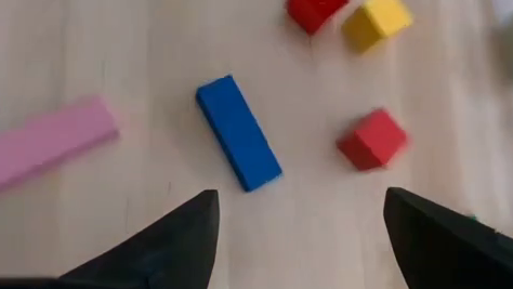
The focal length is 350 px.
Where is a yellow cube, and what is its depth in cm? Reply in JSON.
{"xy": [378, 18], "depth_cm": 24.5}
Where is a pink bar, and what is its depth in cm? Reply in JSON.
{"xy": [35, 143], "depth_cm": 18.4}
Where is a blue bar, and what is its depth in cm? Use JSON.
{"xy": [236, 133], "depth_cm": 21.7}
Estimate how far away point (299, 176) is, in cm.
23.9
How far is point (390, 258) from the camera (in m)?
0.25
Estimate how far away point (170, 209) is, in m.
0.21
